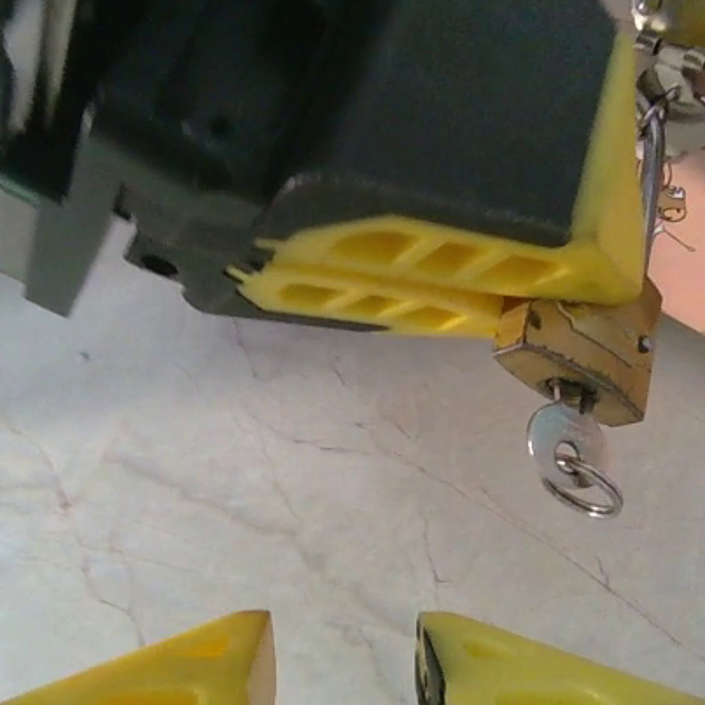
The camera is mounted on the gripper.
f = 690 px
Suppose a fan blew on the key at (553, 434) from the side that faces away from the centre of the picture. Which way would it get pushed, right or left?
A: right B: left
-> B
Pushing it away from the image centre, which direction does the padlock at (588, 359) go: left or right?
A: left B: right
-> B
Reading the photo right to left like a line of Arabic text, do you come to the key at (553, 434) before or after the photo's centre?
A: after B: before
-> B
